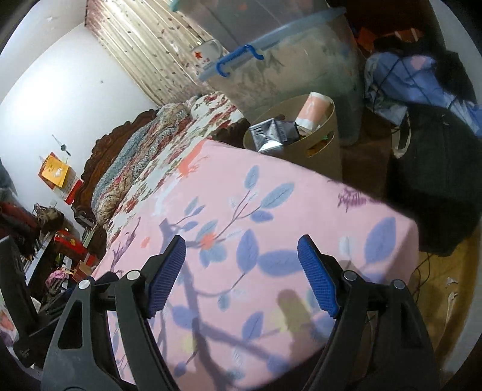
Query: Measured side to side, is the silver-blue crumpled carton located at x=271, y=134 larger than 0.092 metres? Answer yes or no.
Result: no
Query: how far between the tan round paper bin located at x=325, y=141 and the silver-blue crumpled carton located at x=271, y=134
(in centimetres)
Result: It's about 12.0 centimetres.
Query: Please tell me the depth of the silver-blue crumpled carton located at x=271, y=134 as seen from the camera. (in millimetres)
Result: 277 millimetres or so.
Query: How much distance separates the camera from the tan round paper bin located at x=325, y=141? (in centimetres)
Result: The tan round paper bin located at x=325, y=141 sits about 31.7 centimetres away.
